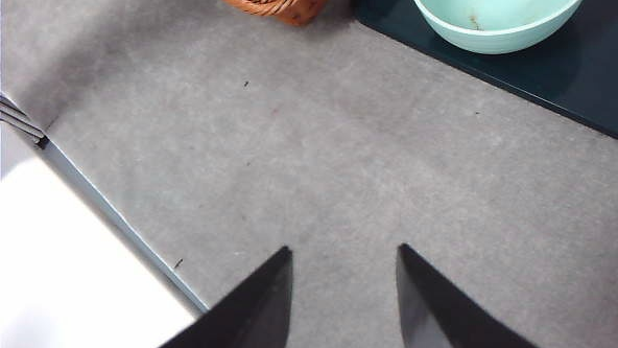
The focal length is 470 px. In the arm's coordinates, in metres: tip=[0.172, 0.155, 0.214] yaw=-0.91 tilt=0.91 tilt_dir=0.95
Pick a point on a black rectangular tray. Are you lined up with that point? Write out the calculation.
Black rectangular tray: pixel (599, 71)
Where the gripper would land if lowered straight down: (450, 340)
Offset right in the image ≈ 0.115 m
Offset up in the image ≈ 0.165 m
Image right, in the arm's axes = (cos(yaw), sin(yaw)) = (cos(-0.91), sin(-0.91)) = (0.614, -0.790)
Image up, in the arm's axes = (-sin(yaw), cos(yaw)) = (0.790, 0.614)
Move = offset right · image right + offset up · image up = 0.115 · (0.614, -0.790) + 0.165 · (0.790, 0.614) = (0.201, 0.010) m
Goal = tip + move = (0.172, 0.155) + (0.201, 0.010) = (0.373, 0.165) m
Length of the move = √(0.201² + 0.010²) = 0.201 m
Lined up (within 0.02 m)? 0.201 ≥ 0.02, so no
